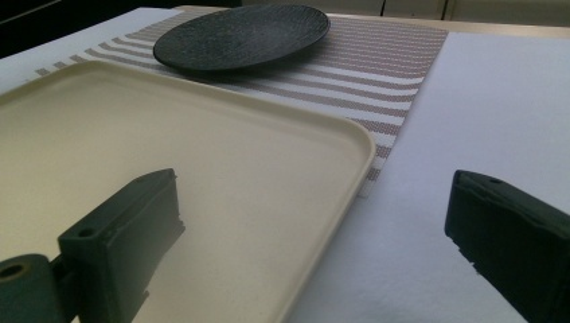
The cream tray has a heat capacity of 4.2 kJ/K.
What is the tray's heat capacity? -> The tray's heat capacity is 4.2 kJ/K.
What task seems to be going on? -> Handling tableware with a gripper
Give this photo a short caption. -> Gripper over a cream tray and dark plate
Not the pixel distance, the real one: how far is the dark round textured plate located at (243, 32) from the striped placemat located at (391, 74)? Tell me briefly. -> Somewhere around 19.9 centimeters.
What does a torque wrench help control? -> How tightly a fastener is turned
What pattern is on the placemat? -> The placemat has light and brownish-grey stripes.
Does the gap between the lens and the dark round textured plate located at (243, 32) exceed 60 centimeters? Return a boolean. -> False
